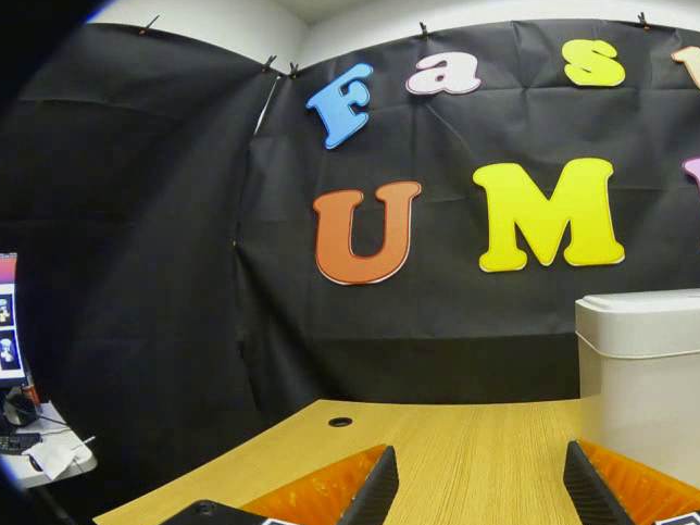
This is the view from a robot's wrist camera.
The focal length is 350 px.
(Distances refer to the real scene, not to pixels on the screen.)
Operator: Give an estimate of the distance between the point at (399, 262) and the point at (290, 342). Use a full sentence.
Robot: The distance from the point at (399, 262) to the point at (290, 342) is 14.7in.
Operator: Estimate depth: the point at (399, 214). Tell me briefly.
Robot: The point at (399, 214) sits 32.6in from the camera.
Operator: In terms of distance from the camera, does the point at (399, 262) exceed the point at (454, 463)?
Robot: yes
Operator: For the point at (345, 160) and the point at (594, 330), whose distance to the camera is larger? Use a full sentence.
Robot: Comparing how far the point at (345, 160) and the point at (594, 330) are from the camera, the farther is the point at (345, 160).
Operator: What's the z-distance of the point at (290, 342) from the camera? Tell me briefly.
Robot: From the lens, the point at (290, 342) is about 35.2in away.
